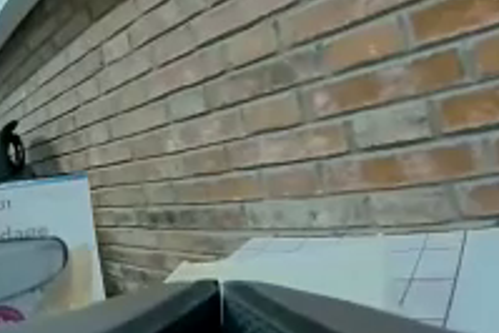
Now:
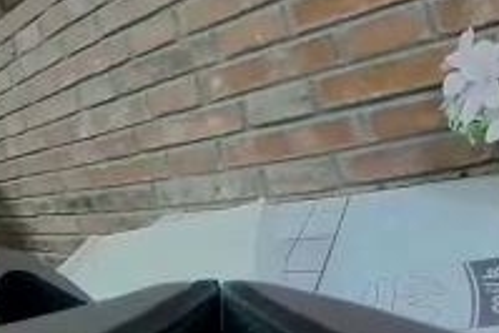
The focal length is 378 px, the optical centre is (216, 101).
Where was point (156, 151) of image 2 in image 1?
[249, 170]
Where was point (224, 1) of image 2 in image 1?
[333, 10]
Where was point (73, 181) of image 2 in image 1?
[157, 195]
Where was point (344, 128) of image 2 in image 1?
[466, 155]
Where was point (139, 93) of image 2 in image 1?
[234, 108]
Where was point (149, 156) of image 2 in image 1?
[241, 174]
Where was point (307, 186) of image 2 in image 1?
[417, 218]
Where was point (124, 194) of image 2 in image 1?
[210, 212]
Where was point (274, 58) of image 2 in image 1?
[389, 75]
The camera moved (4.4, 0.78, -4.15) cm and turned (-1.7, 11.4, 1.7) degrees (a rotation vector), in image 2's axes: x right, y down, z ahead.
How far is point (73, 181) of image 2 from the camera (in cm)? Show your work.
In image 1: (157, 195)
Lens distortion: too large to triangulate
Depth: about 88.1 cm
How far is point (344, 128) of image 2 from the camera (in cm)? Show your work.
In image 1: (466, 155)
Lens distortion: too large to triangulate
Depth: about 53.0 cm
